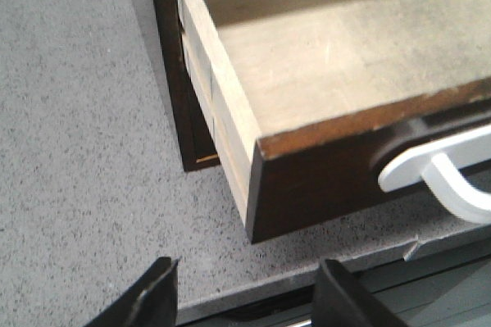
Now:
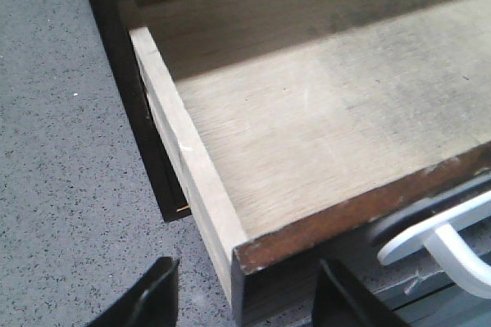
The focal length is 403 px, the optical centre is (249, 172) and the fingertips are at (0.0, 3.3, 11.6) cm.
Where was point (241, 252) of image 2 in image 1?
[262, 142]
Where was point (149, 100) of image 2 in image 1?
[184, 40]
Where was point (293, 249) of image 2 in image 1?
[307, 144]
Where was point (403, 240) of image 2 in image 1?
[403, 161]
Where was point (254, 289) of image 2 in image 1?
[269, 186]
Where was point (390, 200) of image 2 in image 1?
[393, 114]
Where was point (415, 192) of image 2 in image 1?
[416, 110]
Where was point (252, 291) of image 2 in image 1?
[267, 187]
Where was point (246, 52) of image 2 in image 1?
[275, 7]
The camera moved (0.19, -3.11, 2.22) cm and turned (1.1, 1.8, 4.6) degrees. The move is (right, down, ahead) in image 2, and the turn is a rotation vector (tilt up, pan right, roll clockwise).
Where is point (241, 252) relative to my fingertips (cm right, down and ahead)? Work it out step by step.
Match in image 1: (262, 142)
Lens distortion: small
Corrected for the turn = (262, 142) rotated by (-1.1, -1.8, -4.6) degrees = (247, 149)
Shift in y = 149 - 252 = -103 px
Pixels from centre = 149 - 172 = -23 px
Depth = (focal length × move down - pixels from centre × move ahead) / shift = (403 × (-3.11) - (-23) × 2.22) / (-103) = (-1253.33 - (-51.06)) / (-103) = -1202.27 / (-103) = 11.7 cm
Right of the camera = (x - centre x) × depth / focal length = (241 - 249) × 11.7 / 403 = -0.2 cm
Down from the camera = (y - centre y) × depth / focal length = (252 - 172) × 11.7 / 403 = 2.3 cm
Offset = (right, down, depth) - fingertips = (-0.2, 2.3, 11.7) - (0.0, 3.3, 11.6) = (-0.2, -1.0, 0.1) cm
Would the fingertips close on that exact spot? yes
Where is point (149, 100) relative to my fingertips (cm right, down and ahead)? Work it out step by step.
Match in image 1: (184, 40)
Lens distortion: small
Corrected for the turn = (184, 40) rotated by (-1.1, -1.8, -4.6) degrees = (161, 54)
Shift in y = 54 - 100 = -46 px
Pixels from centre = 54 - 172 = -118 px
Depth = (focal length × move down - pixels from centre × move ahead) / shift = (403 × (-3.11) - (-118) × 2.22) / (-46) = (-1253.33 - (-261.96)) / (-46) = -991.37 / (-46) = 21.6 cm
Right of the camera = (x - centre x) × depth / focal length = (149 - 249) × 21.6 / 403 = -5.4 cm
Down from the camera = (y - centre y) × depth / focal length = (100 - 172) × 21.6 / 403 = -3.9 cm
Offset = (right, down, depth) - fingertips = (-5.4, -3.9, 21.6) - (0.0, 3.3, 11.6) = (-5.4, -7.2, 10.0) cm
Would the fingertips close on that exact spot? no
